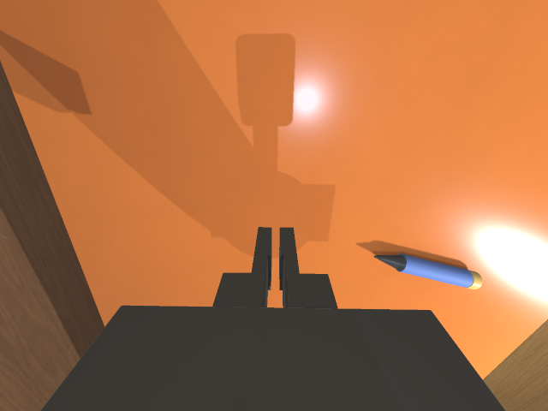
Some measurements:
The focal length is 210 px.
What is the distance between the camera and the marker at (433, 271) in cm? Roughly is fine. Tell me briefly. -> Roughly 19 cm.
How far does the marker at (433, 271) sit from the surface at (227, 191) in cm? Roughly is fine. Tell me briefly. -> Estimated: 19 cm.
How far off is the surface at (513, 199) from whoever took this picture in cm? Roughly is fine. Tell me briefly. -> Approximately 17 cm.
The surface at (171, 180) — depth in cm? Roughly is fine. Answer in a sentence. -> It's about 18 cm away.
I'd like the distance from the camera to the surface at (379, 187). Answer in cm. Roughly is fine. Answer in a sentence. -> It's about 17 cm away.
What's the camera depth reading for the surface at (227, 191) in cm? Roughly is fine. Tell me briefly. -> Around 18 cm.
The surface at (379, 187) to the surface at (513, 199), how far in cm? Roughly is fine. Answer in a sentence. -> I get 11 cm.
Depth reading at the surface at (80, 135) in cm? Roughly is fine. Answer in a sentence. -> The camera is 17 cm from the surface at (80, 135).
